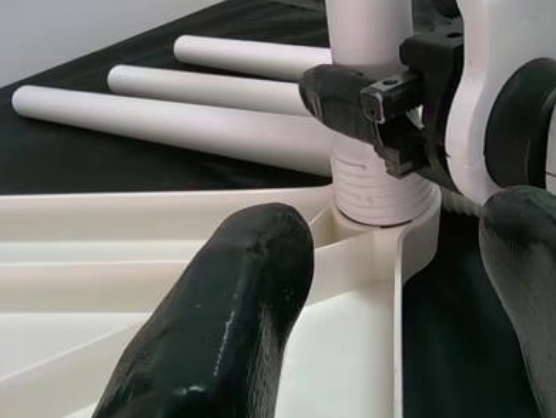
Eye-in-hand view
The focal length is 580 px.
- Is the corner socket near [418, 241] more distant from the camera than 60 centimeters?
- Nope
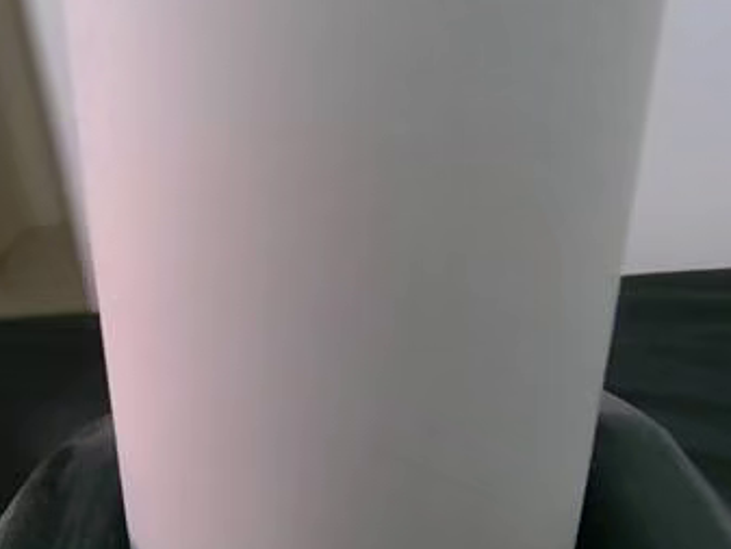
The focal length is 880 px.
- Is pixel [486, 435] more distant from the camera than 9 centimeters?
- Nope
